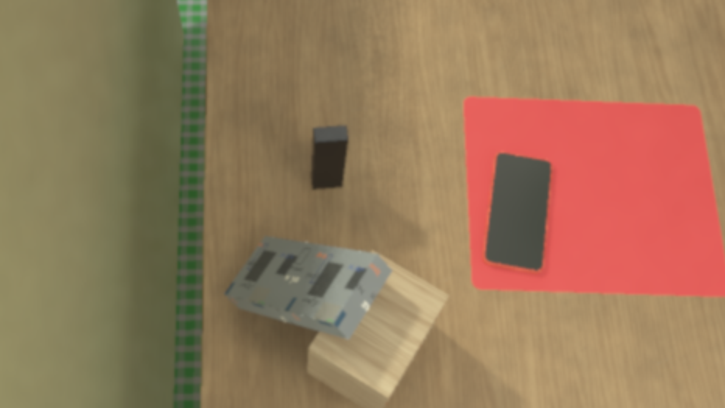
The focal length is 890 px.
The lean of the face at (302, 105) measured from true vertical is 90 degrees.
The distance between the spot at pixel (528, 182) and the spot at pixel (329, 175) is 25.8 cm.
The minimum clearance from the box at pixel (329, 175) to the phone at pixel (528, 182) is 18.5 cm.
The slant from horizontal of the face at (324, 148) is 89 degrees.
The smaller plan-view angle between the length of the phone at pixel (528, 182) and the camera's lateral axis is 80 degrees.
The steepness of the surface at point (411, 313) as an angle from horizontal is 0 degrees.
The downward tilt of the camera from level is 66 degrees.
